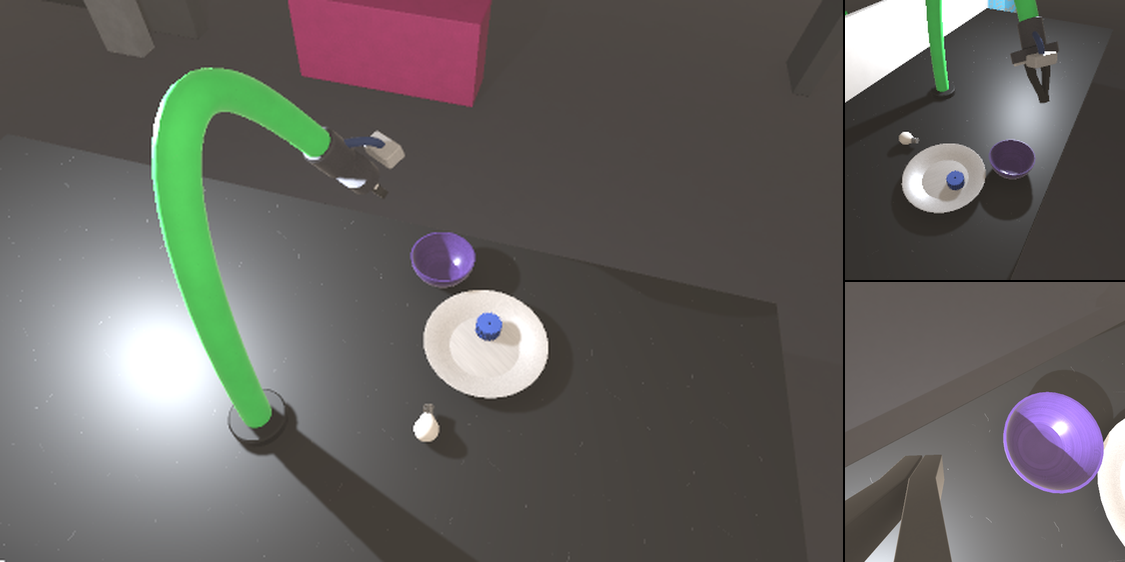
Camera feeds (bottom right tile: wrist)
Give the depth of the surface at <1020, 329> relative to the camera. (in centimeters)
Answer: 124.2
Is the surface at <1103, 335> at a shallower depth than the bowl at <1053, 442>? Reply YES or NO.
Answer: NO
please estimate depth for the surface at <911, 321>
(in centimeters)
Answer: 119.7
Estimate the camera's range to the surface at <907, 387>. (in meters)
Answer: 1.059
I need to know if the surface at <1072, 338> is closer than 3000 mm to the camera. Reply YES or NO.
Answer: YES
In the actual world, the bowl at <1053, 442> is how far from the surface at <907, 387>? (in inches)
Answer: 38.9
